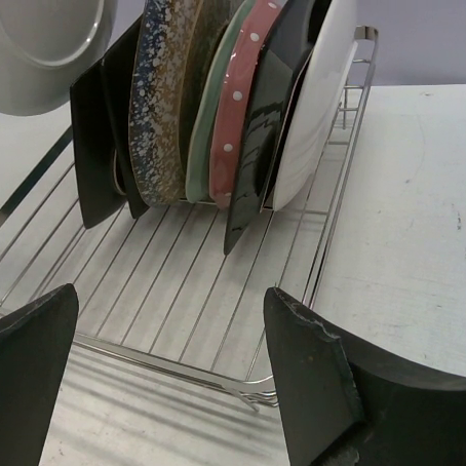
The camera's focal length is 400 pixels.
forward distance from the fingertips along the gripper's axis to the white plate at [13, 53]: 22cm.
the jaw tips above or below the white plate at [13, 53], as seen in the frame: Below.
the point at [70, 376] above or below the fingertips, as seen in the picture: Below.
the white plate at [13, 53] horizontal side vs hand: Left.
